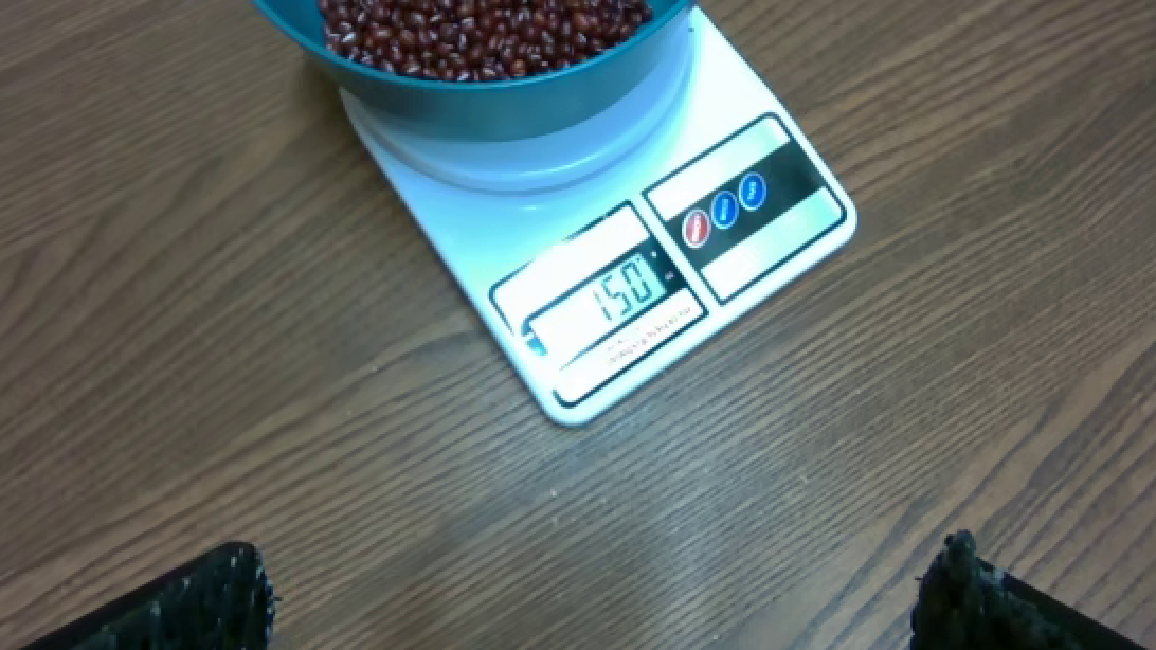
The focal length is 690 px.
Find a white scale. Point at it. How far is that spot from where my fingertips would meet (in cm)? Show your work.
Where the fingertips would meet: at (599, 583), depth ≈ 9.5 cm
White scale: at (619, 229), depth ≈ 27.1 cm
Forward = object depth - fingertip depth = 27.1 - 9.5 = 17.6 cm
Right of the fingertips ≈ 0.6 cm
Down from the fingertips ≈ -7.7 cm
Distance = sqrt(forward^2 + right^2 + down^2) = sqrt(17.6^2 + 0.6^2 + (-7.7)^2) = 19.2 cm
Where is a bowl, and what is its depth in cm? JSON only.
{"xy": [511, 109], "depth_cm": 21.6}
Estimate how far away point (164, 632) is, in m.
0.074
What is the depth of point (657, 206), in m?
0.274
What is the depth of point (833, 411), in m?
0.276
